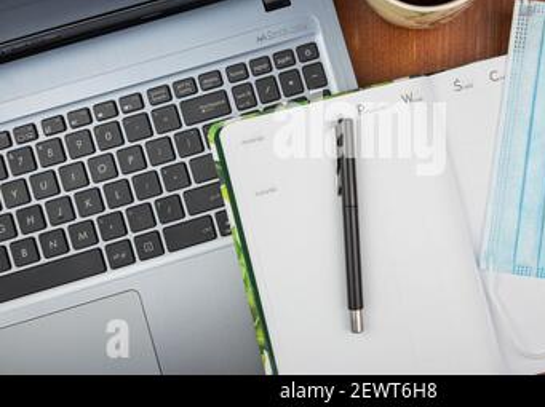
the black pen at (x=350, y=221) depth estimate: 61.6 centimetres.
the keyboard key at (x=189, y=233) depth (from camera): 63.5 centimetres.
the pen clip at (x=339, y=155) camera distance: 62.3 centimetres.
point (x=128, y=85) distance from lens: 64.4 centimetres.
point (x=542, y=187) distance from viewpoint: 63.7 centimetres.
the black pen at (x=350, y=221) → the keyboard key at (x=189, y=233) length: 10.5 centimetres.
